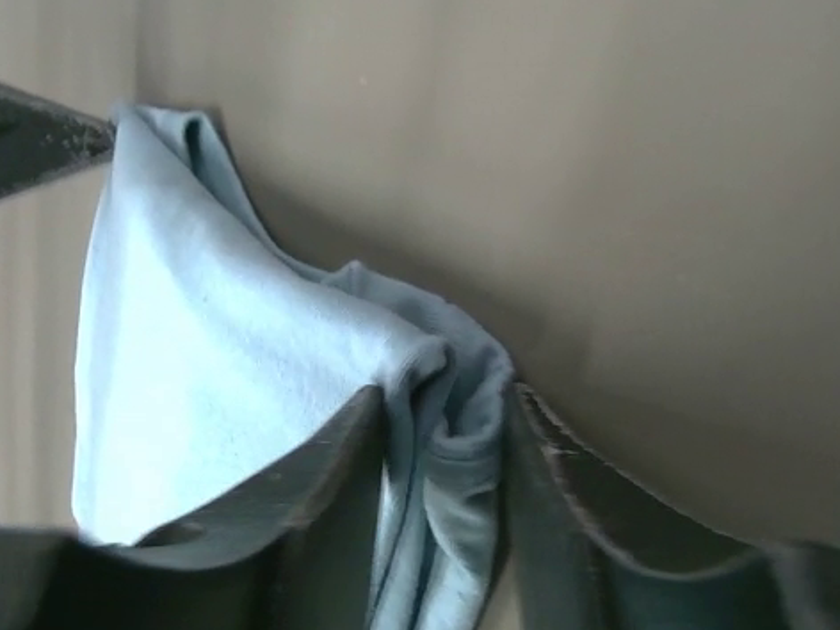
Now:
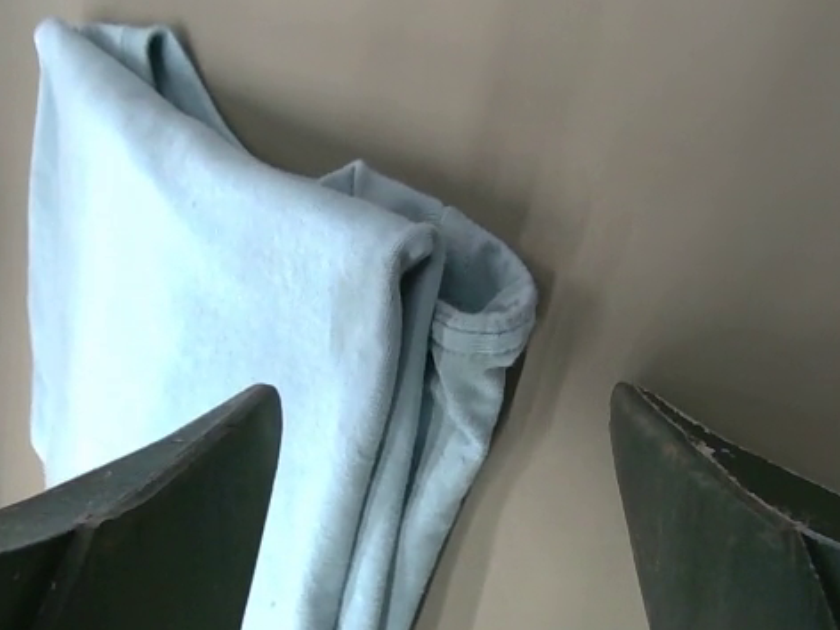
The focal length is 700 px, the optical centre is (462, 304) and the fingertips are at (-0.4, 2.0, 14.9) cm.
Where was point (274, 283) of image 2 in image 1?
[288, 387]
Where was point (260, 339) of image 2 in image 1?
[268, 443]
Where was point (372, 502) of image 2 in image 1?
out of view
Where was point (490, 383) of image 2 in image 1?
[474, 511]
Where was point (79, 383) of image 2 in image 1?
[102, 463]
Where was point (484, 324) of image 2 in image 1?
[461, 449]
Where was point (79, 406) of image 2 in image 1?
[101, 487]
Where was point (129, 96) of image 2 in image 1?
[161, 182]
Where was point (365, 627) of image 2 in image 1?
out of view
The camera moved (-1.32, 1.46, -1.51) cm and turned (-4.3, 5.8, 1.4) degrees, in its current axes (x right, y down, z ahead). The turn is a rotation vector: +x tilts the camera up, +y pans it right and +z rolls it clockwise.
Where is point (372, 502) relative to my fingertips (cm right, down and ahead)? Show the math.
Same point in image 1: out of view, so can't triangulate
Depth by eye ≈ 17.4 cm
Right of the camera = (x − centre x) × depth / focal length = (372 − 462) × 17.4 / 700 = -2.2 cm
Down from the camera = (y − centre y) × depth / focal length = (502 − 304) × 17.4 / 700 = 4.9 cm
Offset = (right, down, depth) − fingertips = (-2.2, 4.9, 17.4) − (-0.4, 2.0, 14.9) = (-1.8, 2.9, 2.5) cm
Would the fingertips close on that exact spot? no
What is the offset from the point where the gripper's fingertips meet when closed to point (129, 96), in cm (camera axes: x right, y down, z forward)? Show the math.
Same point in image 1: (161, 182)
Lens distortion: small
With the camera's turn undone = (161, 182) rotated by (4.3, -5.8, -1.4) degrees = (63, 128)
Shift in x = 63 − 129 = -66 px
Pixels from centre = 63 − 462 = -399 px
Depth = (focal length × move right − pixels from centre × move ahead) / shift = (700 × (-1.32) − (-399) × (-1.51)) / (-66) = (-924 − 602.49) / (-66) = -1526.49 / (-66) = 23.1 cm
Right of the camera ≈ -11.2 cm
Down from the camera ≈ -7.0 cm
Offset = (right, down, depth) − fingertips = (-11.2, -7.0, 23.1) − (-0.4, 2.0, 14.9) = (-10.8, -9.0, 8.2) cm
Would the fingertips close on that exact spot? no
